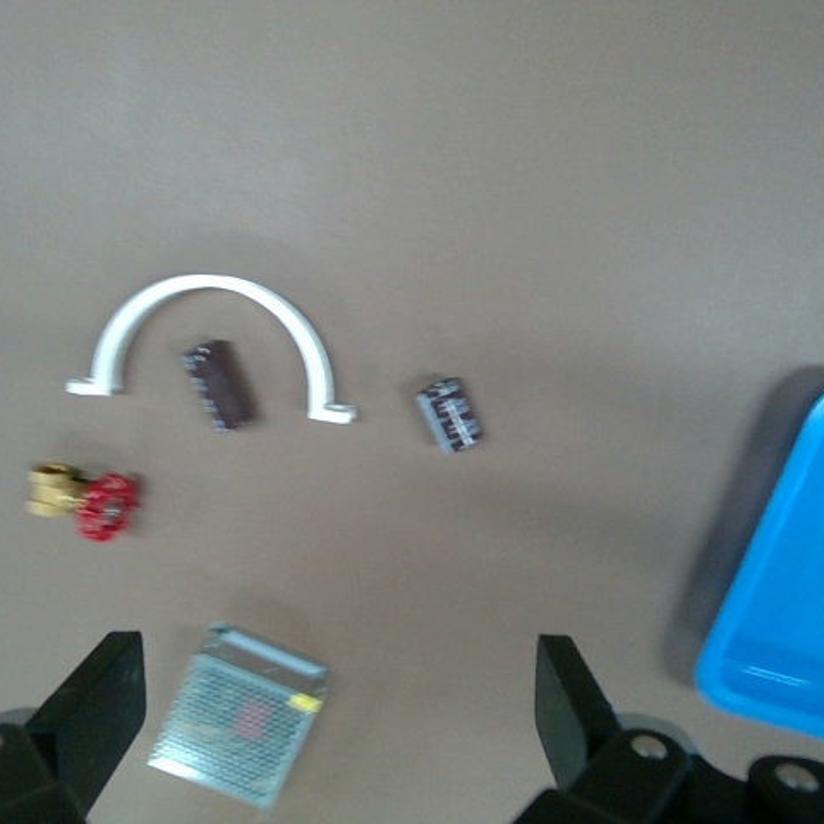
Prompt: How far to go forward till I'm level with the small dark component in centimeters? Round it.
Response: ~30cm

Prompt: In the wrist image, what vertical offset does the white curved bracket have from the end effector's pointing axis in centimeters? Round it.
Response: Up: 13cm

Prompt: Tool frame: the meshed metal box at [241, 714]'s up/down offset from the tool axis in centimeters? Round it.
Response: Down: 19cm

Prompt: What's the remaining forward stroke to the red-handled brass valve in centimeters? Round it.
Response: ~30cm

